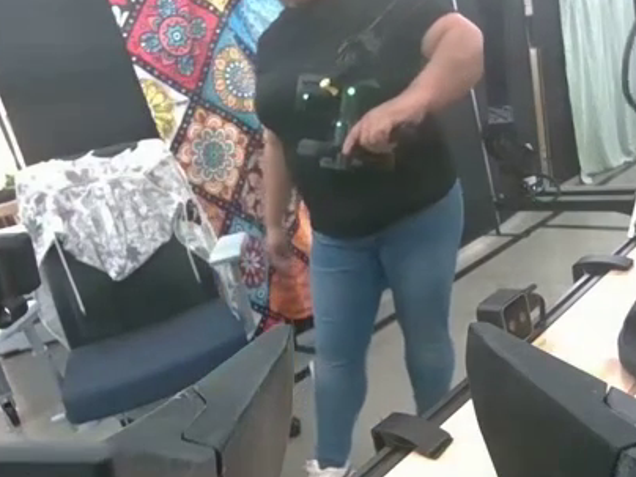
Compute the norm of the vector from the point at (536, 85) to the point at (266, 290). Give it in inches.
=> 94.2 in.
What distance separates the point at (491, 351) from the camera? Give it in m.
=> 0.091 m.
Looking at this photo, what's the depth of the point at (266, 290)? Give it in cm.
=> 230.0 cm.
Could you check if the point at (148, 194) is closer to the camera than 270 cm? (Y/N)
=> Y.
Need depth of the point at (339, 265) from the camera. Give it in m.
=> 1.174 m.
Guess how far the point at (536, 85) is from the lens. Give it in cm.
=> 341.3 cm.
